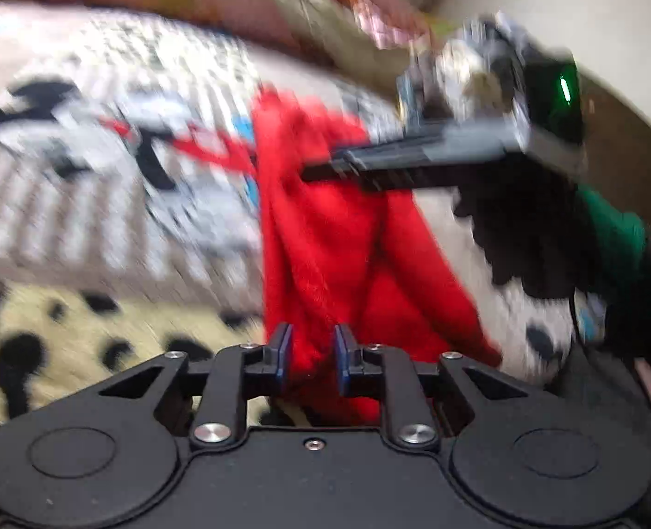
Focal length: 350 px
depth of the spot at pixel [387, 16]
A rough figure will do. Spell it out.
Eighty-seven centimetres.
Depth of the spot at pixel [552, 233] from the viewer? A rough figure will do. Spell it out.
Seventeen centimetres.
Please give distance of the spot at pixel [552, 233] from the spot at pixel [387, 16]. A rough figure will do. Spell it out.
One hundred four centimetres.
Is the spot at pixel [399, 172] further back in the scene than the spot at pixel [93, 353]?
Yes.
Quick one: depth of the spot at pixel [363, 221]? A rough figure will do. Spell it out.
Twenty-four centimetres.
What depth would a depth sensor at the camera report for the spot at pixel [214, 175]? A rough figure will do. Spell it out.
Twenty-four centimetres.
